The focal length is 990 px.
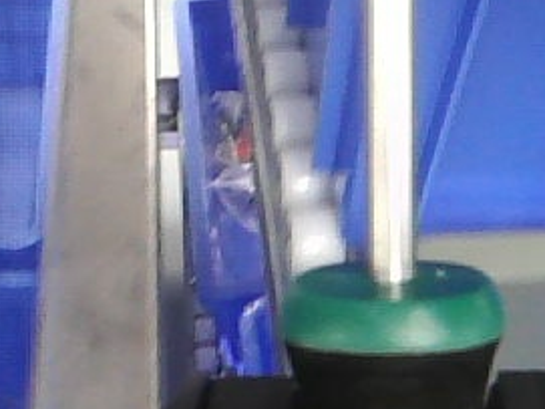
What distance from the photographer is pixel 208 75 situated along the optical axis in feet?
4.365

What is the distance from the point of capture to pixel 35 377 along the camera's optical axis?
320mm

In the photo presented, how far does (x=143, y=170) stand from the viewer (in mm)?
385

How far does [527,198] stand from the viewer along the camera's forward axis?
0.390 m

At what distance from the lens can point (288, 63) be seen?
19.60 inches

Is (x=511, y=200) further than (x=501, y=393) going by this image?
Yes

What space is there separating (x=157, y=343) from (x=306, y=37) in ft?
0.736

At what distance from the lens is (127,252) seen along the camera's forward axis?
0.354m

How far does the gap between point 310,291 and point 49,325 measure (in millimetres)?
238

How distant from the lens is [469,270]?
114 mm

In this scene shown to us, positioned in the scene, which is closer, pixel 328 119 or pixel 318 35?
pixel 328 119

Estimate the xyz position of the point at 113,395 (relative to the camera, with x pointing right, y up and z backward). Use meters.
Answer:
(-0.048, -0.059, -0.313)

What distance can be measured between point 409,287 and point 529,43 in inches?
9.70

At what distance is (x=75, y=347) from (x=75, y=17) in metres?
0.187

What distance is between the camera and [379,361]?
0.099 meters

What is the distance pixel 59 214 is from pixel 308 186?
110 millimetres

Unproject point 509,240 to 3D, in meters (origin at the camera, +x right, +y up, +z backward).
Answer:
(0.095, -0.015, -0.390)

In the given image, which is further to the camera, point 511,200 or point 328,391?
point 511,200

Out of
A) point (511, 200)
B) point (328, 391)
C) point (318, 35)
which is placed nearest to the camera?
point (328, 391)

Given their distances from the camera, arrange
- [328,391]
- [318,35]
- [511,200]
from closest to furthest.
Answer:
[328,391] → [511,200] → [318,35]

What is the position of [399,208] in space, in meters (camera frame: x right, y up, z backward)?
(0.014, 0.000, -0.111)

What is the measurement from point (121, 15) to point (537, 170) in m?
0.203

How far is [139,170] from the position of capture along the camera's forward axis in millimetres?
385
